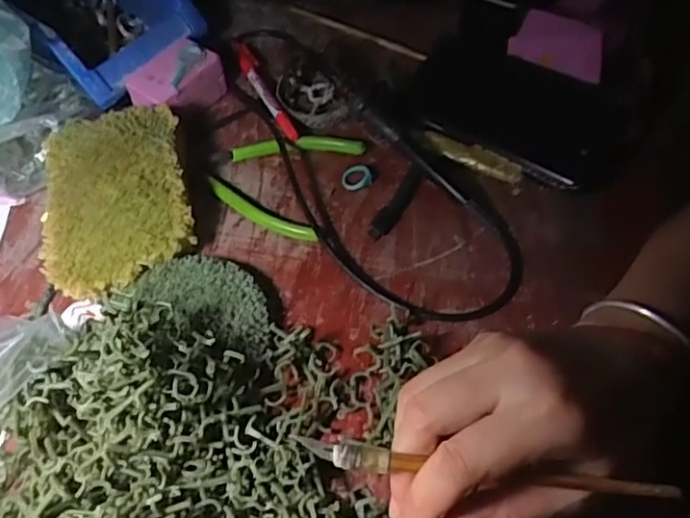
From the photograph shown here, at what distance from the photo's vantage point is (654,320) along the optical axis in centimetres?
31.5

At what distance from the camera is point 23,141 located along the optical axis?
1.494 ft

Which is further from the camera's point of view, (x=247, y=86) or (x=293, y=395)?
(x=247, y=86)

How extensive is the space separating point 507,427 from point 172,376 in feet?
0.572

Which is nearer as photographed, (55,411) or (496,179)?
(55,411)

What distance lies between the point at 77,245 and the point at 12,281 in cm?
7.1

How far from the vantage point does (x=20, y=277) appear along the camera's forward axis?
438 millimetres

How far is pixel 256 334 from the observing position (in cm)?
38.5

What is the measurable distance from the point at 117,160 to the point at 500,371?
0.985 feet

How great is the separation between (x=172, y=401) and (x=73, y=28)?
42.2 cm

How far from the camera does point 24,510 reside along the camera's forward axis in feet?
1.022

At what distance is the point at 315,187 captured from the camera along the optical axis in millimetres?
473

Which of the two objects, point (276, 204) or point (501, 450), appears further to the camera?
point (276, 204)

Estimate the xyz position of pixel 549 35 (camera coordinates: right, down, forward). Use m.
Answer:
(0.161, -0.177, 0.499)

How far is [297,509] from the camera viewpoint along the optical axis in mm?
317

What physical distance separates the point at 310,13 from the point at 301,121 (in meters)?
0.152

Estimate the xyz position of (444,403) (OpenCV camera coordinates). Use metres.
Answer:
(0.041, 0.060, 0.262)

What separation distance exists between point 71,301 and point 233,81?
235mm

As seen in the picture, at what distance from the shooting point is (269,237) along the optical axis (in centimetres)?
44.6

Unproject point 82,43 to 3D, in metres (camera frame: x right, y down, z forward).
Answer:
(-0.244, -0.200, 0.575)

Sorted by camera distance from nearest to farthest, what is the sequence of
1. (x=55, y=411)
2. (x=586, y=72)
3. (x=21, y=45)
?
1. (x=55, y=411)
2. (x=21, y=45)
3. (x=586, y=72)

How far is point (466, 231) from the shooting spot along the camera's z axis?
44.3 centimetres

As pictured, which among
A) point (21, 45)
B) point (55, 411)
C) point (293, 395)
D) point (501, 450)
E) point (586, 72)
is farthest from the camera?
point (586, 72)
